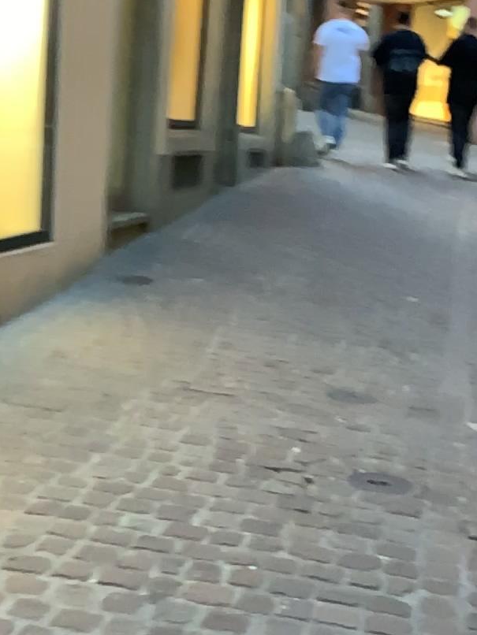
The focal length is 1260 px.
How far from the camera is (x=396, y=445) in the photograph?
405 centimetres

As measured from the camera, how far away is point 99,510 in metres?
3.29

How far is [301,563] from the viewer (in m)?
3.08

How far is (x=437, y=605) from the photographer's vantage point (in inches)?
115

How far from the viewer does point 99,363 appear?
469 cm

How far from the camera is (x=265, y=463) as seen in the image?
376 centimetres
